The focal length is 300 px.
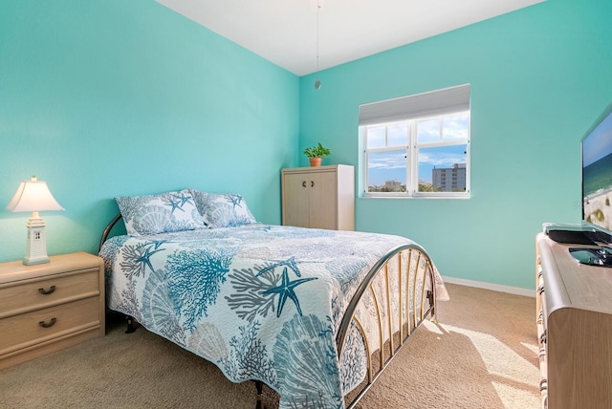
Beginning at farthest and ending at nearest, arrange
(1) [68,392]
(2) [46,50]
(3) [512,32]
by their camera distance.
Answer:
(3) [512,32] > (2) [46,50] > (1) [68,392]

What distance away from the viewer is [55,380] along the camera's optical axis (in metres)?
1.59

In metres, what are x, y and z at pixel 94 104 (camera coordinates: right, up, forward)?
(-1.69, 0.80, 2.37)

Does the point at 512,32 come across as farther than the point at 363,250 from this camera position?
Yes

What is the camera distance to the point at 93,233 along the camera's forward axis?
2.38 m

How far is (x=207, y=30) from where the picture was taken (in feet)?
10.4

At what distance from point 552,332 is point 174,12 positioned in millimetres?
3558

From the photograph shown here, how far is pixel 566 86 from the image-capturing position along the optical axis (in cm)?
264

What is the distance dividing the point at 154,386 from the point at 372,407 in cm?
111

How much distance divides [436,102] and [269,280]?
9.75 feet

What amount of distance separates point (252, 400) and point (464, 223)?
107 inches

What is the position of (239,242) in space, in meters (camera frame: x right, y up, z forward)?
(-0.44, -0.25, 1.97)

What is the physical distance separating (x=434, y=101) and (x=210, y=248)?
290 cm

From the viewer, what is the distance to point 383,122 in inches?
145

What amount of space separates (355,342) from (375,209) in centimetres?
267

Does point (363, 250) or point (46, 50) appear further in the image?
point (46, 50)

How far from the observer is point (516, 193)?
2.90m

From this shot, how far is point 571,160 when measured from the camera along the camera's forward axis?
2.64 m

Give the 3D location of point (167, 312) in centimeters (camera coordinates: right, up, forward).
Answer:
(-78, -61, 167)

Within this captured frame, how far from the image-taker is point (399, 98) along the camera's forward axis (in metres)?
3.55

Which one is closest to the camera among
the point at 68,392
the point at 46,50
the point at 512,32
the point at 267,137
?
the point at 68,392

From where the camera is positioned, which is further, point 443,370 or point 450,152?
point 450,152

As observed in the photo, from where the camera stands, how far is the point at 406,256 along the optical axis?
5.96 feet
